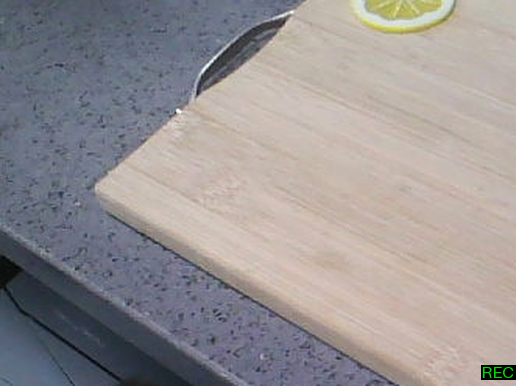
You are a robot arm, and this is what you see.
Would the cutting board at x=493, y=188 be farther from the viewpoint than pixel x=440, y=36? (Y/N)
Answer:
N
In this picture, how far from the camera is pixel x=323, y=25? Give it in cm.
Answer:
I'd say 43.1 cm.
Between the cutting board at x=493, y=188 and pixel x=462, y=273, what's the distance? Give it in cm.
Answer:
Somewhere around 4.9 cm.
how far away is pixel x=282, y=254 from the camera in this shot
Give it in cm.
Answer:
33.4 cm.
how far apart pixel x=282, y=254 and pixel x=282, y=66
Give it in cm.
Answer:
Roughly 12.3 cm.
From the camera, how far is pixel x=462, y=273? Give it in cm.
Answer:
31.4 cm.
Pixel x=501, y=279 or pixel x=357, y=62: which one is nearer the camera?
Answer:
That would be pixel x=501, y=279.
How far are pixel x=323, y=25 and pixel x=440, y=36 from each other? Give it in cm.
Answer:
It comes to 6.5 cm.
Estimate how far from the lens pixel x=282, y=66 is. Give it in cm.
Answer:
41.3 cm from the camera.
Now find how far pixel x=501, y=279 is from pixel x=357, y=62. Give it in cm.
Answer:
~15.2 cm
